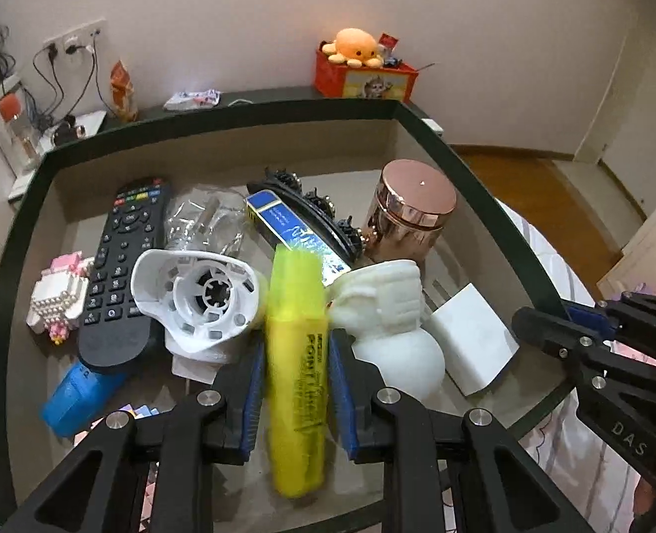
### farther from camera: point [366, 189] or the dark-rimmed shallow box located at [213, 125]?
point [366, 189]

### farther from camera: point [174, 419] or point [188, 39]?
point [188, 39]

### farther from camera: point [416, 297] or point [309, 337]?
point [416, 297]

